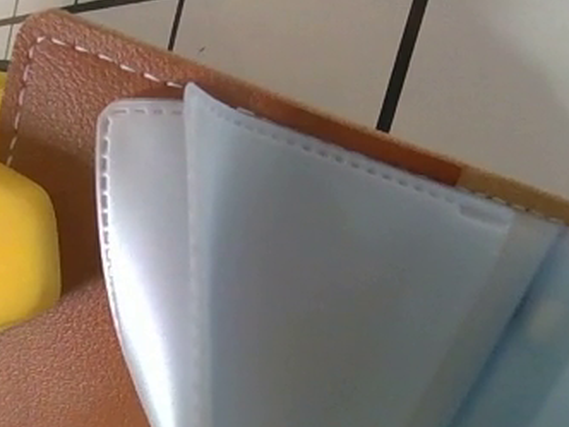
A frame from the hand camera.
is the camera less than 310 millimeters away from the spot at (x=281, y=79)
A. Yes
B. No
A
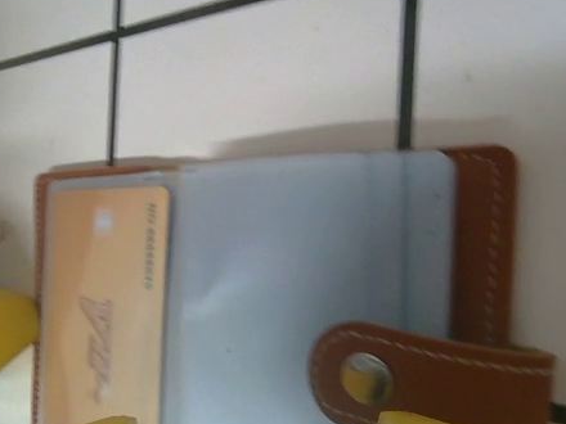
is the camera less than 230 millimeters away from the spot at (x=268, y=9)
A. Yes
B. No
A
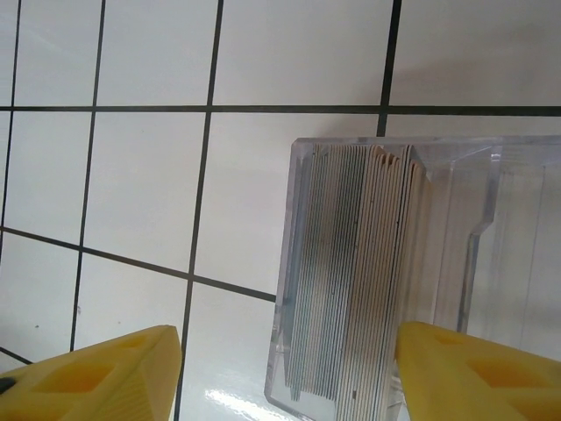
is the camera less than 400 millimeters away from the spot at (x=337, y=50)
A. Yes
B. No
A
